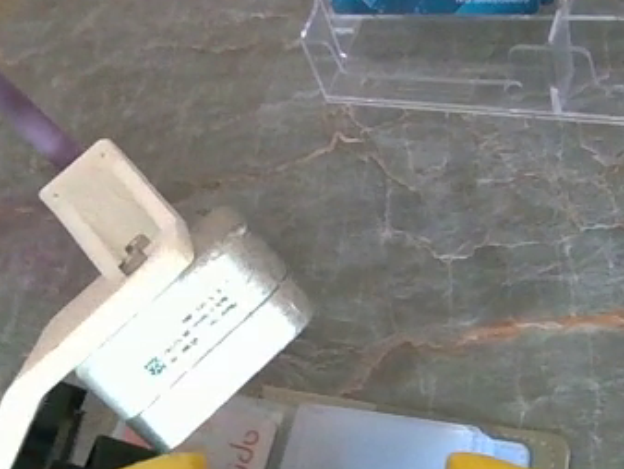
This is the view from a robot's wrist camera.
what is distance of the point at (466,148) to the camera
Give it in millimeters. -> 264 mm.
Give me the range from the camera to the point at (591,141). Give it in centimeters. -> Maybe 24.5 cm.
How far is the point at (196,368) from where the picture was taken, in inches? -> About 5.5 in.
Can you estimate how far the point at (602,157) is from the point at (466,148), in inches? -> My estimate is 1.9 in.
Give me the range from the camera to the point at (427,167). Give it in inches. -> 10.5 in from the camera.
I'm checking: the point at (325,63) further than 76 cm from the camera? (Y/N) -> N
